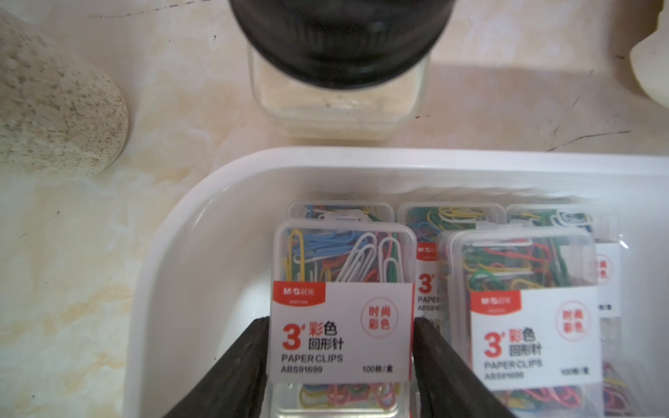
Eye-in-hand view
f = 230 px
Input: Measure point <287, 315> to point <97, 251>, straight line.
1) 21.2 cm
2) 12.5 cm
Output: 2
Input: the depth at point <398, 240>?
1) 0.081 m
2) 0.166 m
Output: 1
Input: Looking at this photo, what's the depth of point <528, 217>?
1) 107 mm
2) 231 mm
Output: 1
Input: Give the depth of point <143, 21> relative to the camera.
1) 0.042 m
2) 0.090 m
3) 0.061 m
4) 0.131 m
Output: 4
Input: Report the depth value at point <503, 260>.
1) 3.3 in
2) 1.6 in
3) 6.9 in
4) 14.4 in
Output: 1
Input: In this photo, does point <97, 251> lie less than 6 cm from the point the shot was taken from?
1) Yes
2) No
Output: 2
